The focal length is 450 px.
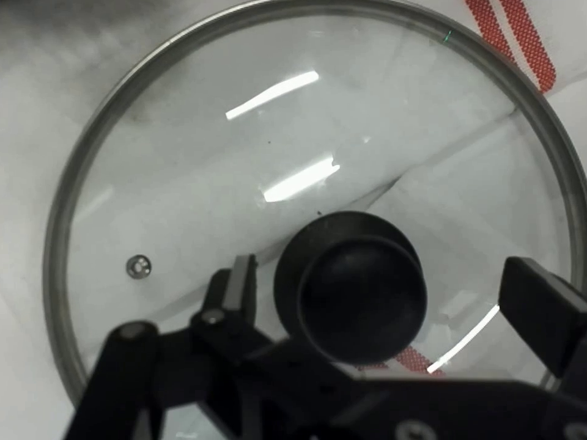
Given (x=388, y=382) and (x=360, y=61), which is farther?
(x=360, y=61)

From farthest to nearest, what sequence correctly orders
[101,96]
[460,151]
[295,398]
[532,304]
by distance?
1. [460,151]
2. [101,96]
3. [532,304]
4. [295,398]

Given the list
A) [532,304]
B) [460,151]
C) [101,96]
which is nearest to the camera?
[532,304]

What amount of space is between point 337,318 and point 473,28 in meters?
0.159

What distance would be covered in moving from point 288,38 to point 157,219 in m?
0.105

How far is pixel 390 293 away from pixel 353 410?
0.282 feet

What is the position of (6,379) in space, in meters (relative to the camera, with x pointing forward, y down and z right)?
(0.206, 0.074, -0.132)

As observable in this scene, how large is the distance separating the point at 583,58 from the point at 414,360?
0.176 m

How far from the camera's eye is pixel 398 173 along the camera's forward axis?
8.66 inches

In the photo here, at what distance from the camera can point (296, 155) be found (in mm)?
214

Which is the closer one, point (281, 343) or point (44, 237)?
point (281, 343)

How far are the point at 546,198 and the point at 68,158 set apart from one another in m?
0.232

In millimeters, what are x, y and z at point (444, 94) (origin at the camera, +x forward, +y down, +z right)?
(220, -62, 74)

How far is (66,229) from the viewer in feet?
0.666

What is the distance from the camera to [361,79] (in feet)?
0.706

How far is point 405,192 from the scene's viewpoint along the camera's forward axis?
8.67 inches

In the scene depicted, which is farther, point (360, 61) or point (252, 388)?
point (360, 61)

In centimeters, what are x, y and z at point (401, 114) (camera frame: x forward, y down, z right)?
(21.8, -5.1, 5.2)

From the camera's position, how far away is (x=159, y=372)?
103mm

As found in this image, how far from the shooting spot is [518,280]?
0.150 meters

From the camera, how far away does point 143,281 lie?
0.686 feet

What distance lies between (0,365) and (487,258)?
0.239m

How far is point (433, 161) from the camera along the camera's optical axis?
22.2 cm
